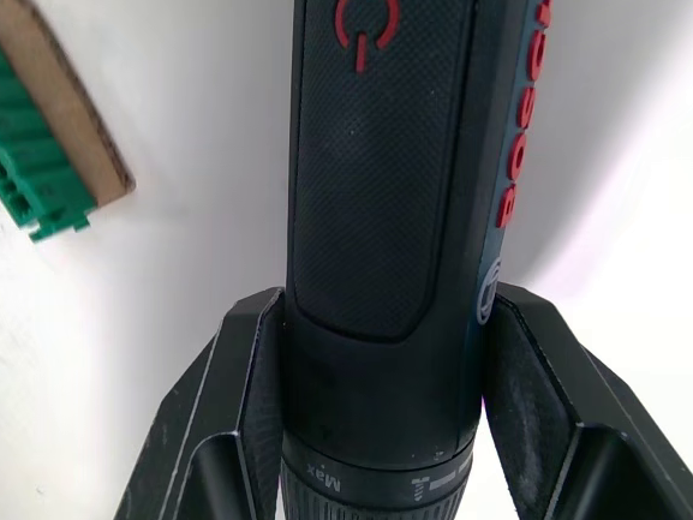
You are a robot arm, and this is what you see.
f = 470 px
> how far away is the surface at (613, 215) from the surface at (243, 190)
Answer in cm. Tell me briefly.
Estimated: 7.5 centimetres.
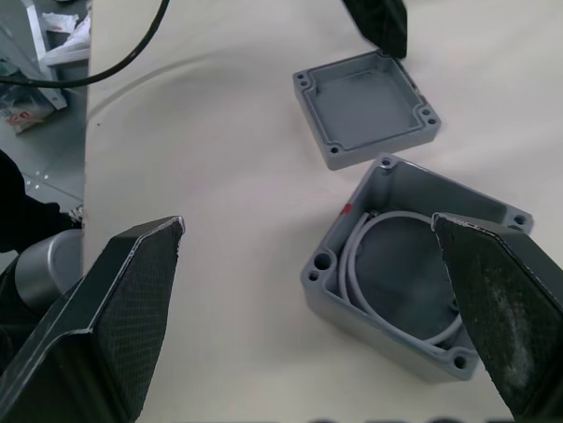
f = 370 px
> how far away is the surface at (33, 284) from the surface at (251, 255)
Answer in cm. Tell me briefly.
Estimated: 24.8 centimetres.
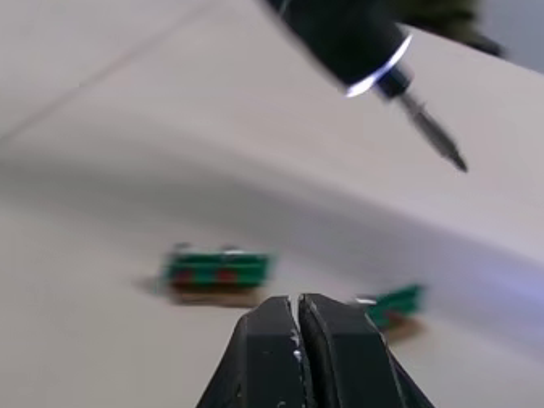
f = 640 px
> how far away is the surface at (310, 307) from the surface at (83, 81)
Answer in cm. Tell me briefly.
Estimated: 36.7 centimetres.
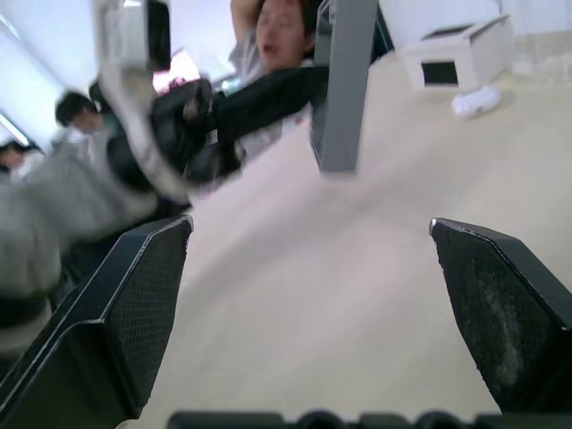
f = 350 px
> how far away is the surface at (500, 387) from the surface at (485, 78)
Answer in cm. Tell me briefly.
Estimated: 51.3 centimetres.
